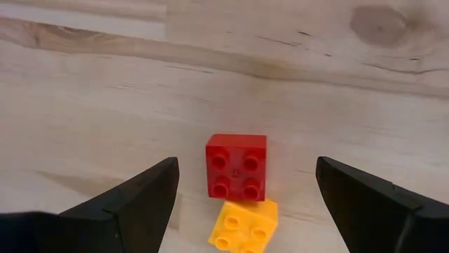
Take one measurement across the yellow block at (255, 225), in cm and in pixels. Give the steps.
True size: about 3.6 cm
Edges: (215, 225), (277, 225)
Size in the image = 277 - 215 = 62 px
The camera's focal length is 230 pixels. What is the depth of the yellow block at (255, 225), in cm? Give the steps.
Distance = focal length * true size / size in the image = 230 * 3.6 / 62 = 13.4 cm
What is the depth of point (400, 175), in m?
0.125
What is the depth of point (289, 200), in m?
0.141
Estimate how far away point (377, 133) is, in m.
0.121
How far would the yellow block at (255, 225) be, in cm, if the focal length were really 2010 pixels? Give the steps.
Distance = focal length * true size / size in the image = 2010 * 3.6 / 62 = 116.7 cm
